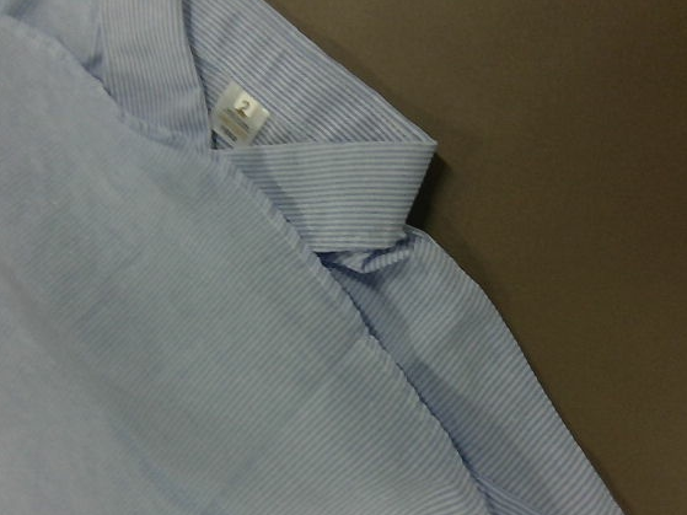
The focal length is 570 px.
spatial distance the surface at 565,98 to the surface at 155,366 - 8.8 inches.
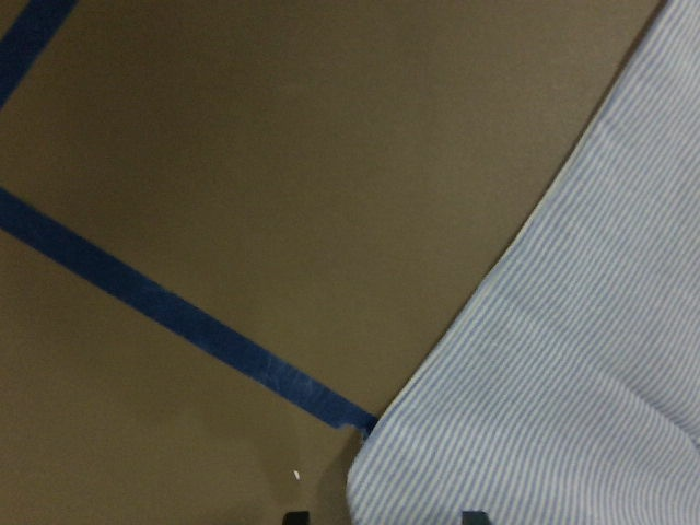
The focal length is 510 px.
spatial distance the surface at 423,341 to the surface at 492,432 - 1.5 inches.
